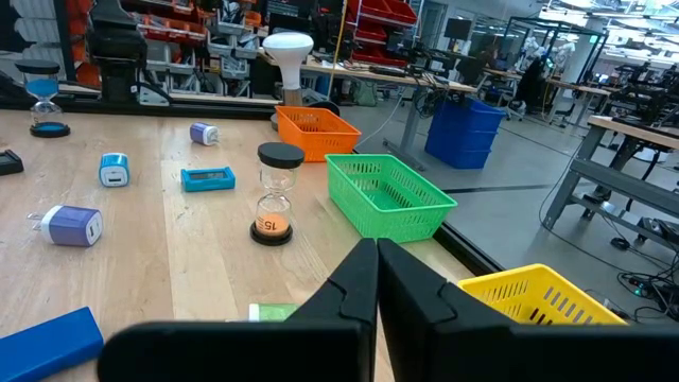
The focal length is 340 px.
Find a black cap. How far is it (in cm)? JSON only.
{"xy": [281, 155], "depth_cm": 33.6}
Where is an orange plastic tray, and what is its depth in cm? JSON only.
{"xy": [324, 136], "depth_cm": 58.0}
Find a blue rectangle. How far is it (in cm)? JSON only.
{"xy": [59, 344], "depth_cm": 21.5}
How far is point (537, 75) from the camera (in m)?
4.863
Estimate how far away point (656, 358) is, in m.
0.035
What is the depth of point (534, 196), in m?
3.226
